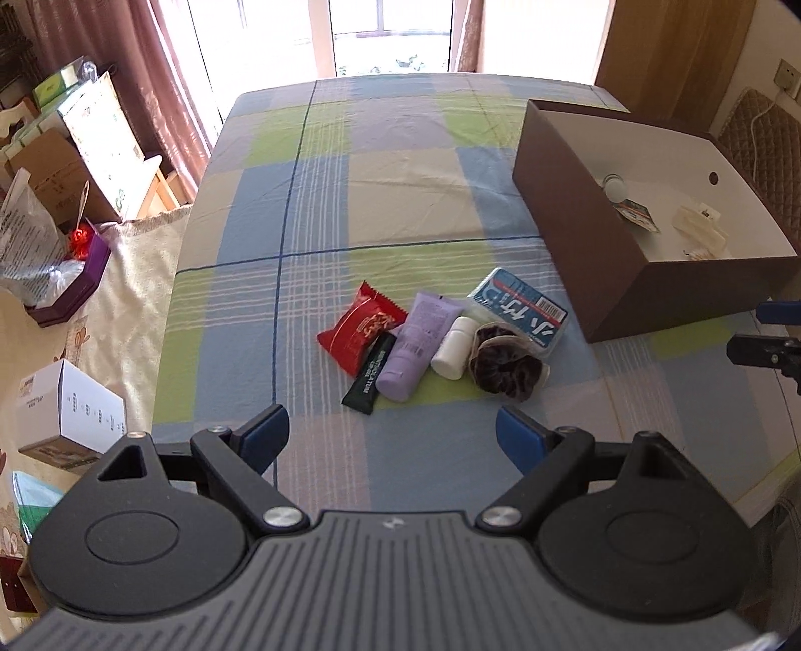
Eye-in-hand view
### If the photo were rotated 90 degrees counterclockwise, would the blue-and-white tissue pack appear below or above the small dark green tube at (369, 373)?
above

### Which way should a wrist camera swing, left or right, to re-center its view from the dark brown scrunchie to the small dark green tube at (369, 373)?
left

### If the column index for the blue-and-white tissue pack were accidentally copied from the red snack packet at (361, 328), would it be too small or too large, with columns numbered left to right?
too small

